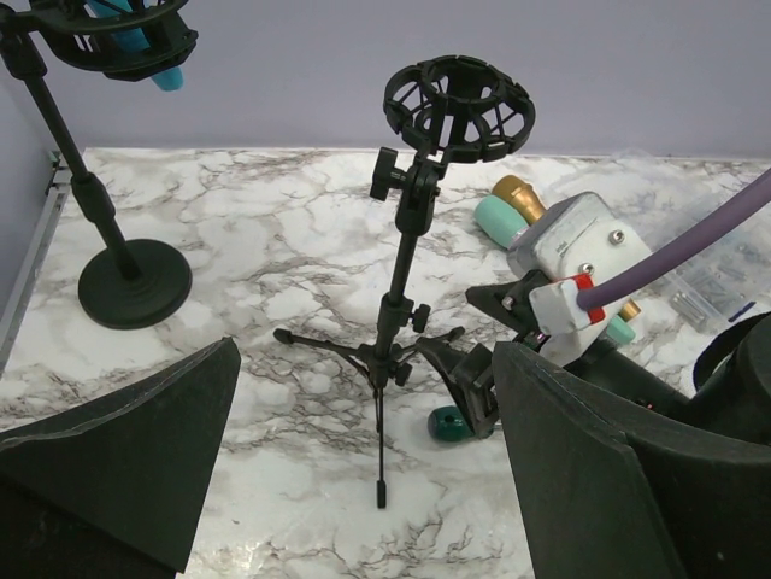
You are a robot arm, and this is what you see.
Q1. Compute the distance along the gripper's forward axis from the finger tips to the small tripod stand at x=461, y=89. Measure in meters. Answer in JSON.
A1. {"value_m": 0.210}

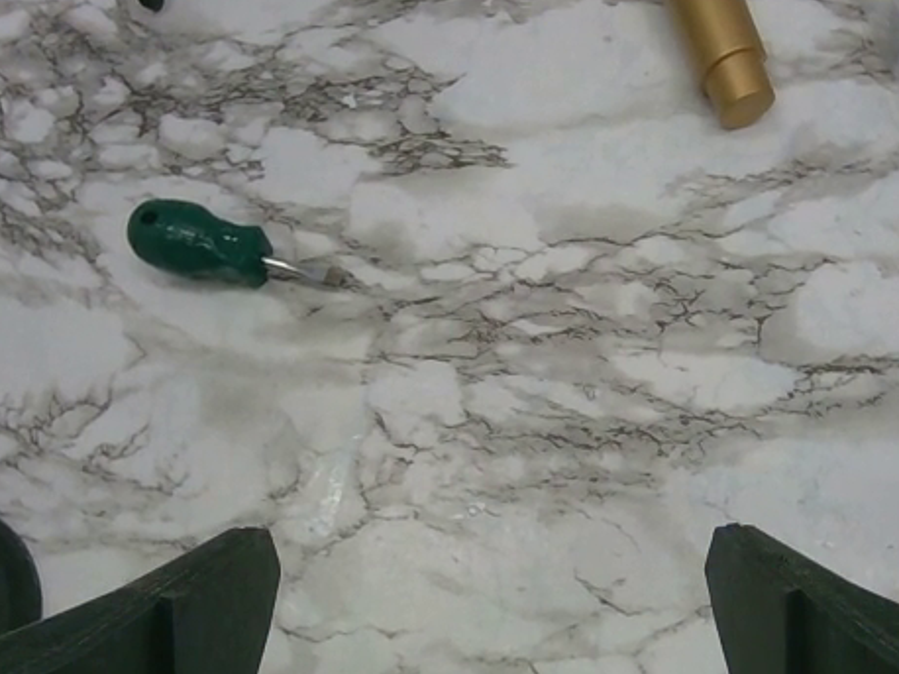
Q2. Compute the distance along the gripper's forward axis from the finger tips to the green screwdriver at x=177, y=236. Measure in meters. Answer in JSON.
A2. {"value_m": 0.208}

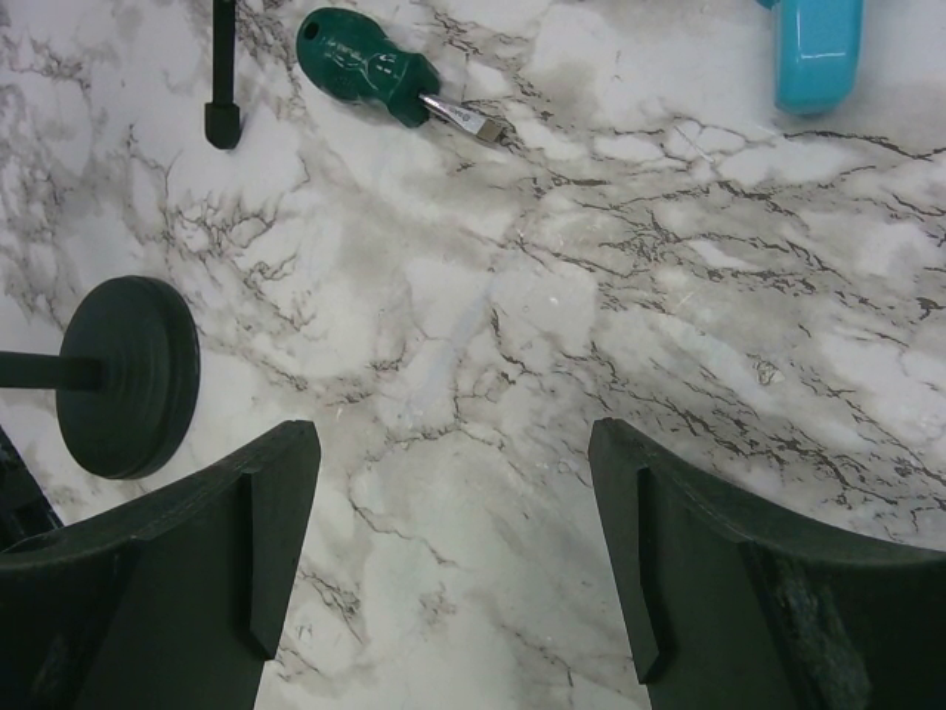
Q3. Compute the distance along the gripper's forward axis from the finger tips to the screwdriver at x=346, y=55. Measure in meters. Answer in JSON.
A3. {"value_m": 0.152}

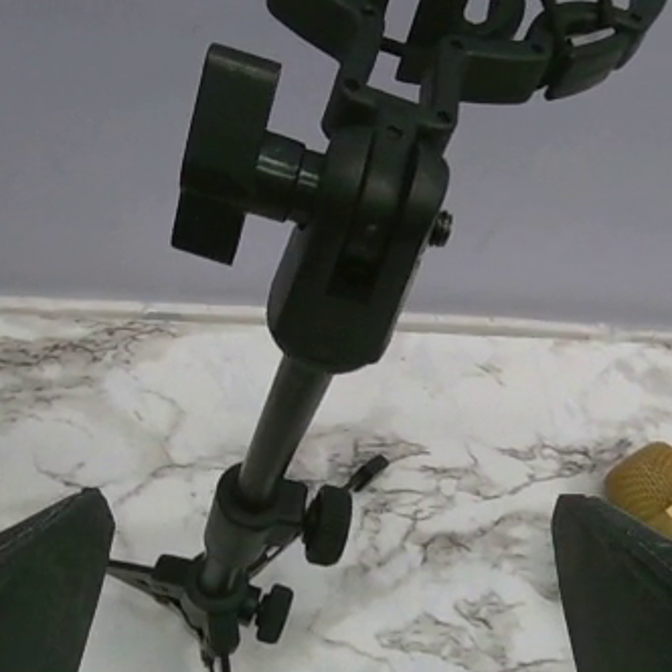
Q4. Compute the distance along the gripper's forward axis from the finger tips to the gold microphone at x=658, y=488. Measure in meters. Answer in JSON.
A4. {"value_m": 0.140}

